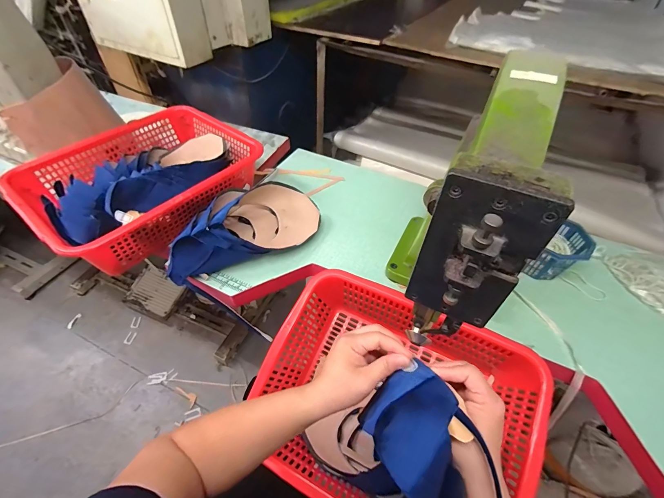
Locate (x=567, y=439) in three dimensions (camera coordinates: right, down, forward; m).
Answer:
(0.654, 0.530, 0.873)

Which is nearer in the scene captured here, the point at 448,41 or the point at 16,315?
the point at 448,41

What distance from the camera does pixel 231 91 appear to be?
141.1cm

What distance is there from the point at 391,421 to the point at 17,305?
1699 mm

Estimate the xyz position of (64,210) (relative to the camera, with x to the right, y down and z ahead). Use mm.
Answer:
(-488, -70, 572)

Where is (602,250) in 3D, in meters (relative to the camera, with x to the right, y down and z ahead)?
(0.570, 0.003, 0.661)

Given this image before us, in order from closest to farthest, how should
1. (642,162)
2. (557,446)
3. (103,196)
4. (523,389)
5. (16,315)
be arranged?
(523,389) → (103,196) → (557,446) → (16,315) → (642,162)

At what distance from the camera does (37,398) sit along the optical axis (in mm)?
1114

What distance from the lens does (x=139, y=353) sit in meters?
1.223

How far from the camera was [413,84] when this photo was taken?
215.0cm

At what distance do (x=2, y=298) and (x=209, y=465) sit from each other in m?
1.571

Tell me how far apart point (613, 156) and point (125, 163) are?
8.252 ft

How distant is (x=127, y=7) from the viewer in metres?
1.083

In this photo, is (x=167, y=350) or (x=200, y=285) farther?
(x=167, y=350)

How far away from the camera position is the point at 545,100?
0.295 metres

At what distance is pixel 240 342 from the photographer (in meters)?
1.231

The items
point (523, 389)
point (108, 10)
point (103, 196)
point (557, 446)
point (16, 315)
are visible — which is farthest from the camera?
point (16, 315)

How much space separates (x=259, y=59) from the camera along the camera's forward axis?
1.304 metres

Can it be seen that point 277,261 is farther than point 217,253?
Yes

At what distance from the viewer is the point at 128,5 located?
42.20 inches

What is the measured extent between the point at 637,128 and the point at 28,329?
3149 mm

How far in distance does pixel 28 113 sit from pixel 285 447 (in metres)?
0.827

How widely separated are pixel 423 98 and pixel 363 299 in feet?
6.442
